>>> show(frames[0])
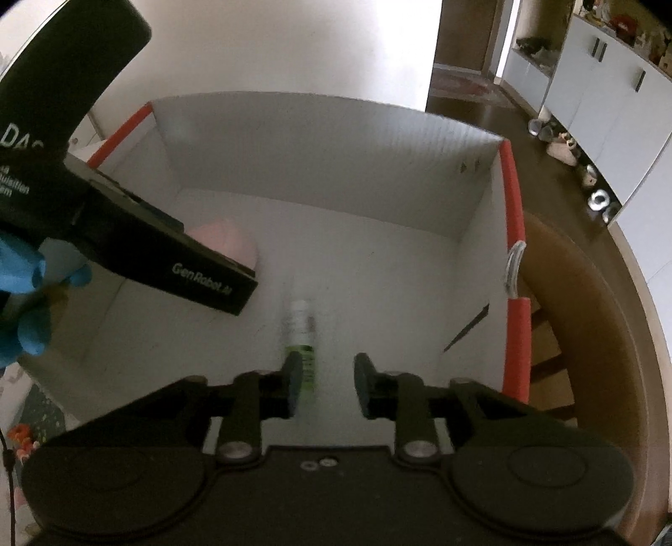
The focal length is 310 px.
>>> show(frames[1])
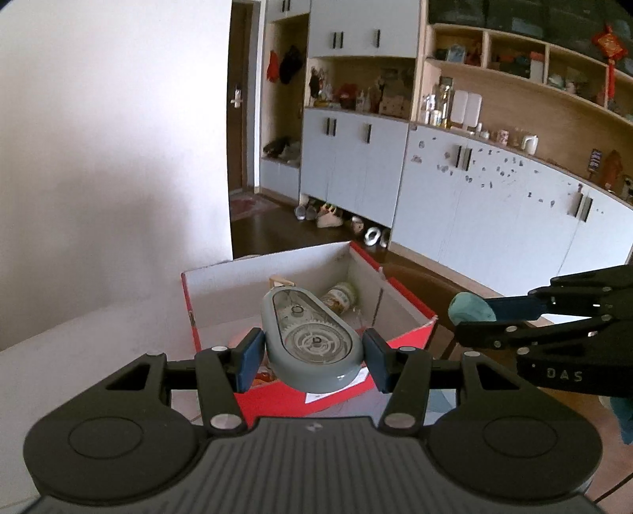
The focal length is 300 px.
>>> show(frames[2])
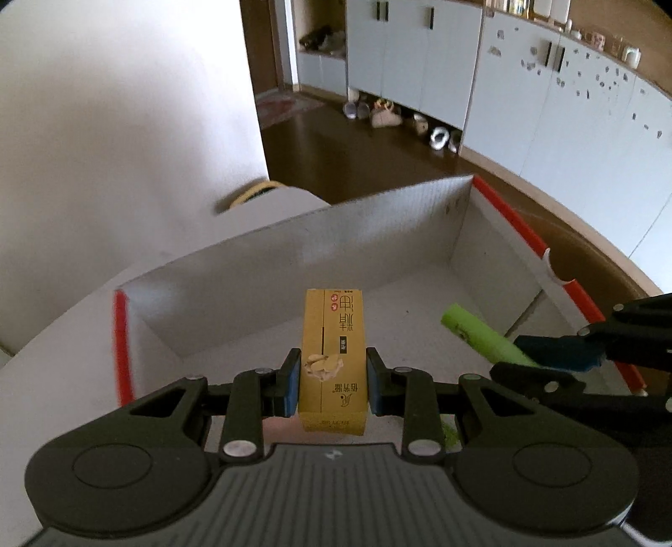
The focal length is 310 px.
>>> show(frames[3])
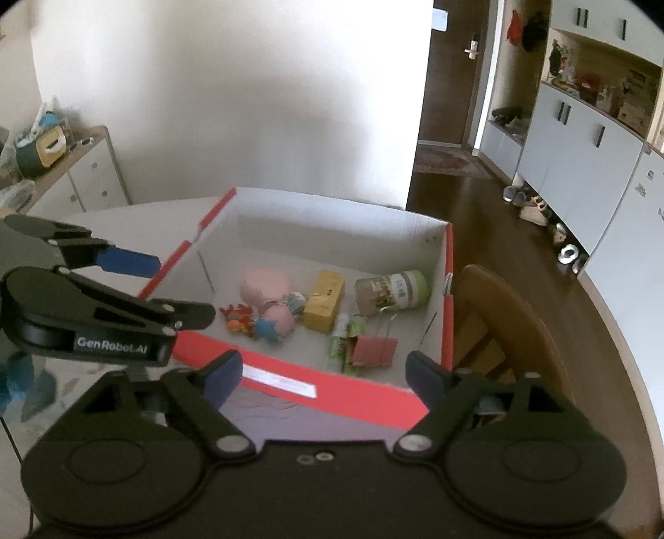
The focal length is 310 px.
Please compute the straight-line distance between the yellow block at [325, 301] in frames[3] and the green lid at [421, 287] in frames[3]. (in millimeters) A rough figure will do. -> around 113 mm
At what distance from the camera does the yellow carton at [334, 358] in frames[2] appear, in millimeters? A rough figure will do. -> around 134 mm
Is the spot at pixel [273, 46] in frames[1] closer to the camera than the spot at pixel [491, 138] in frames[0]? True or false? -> false
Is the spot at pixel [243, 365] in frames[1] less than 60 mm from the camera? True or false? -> false
